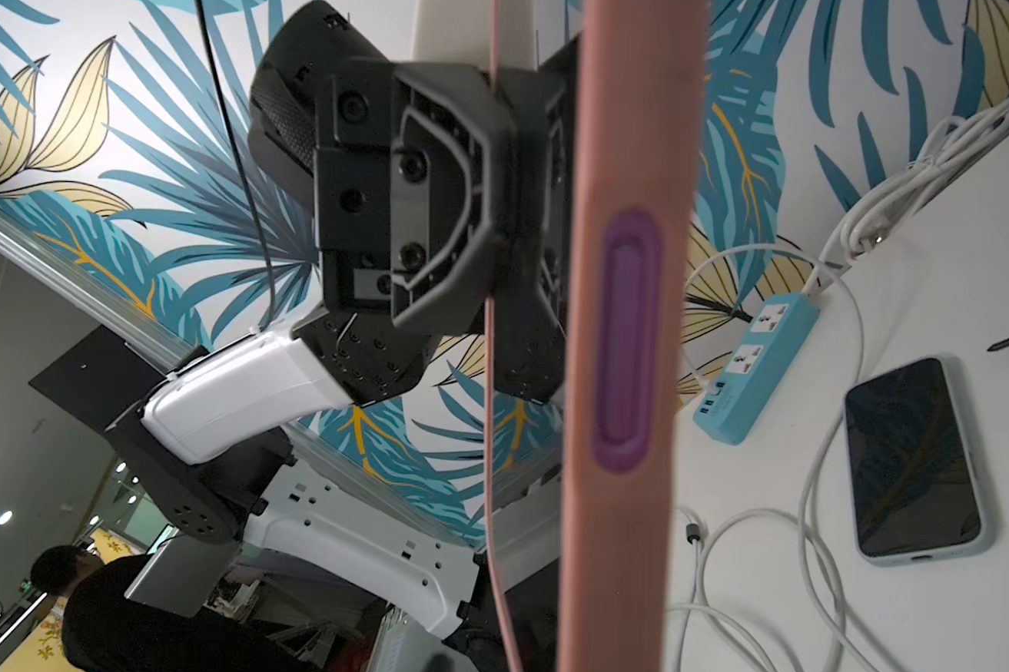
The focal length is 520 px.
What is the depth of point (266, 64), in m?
0.153
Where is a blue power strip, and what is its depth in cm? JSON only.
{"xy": [761, 366], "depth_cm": 52.1}
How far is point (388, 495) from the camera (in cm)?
84.9
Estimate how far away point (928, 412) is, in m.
0.368
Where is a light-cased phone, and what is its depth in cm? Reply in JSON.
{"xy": [917, 461], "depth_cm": 35.5}
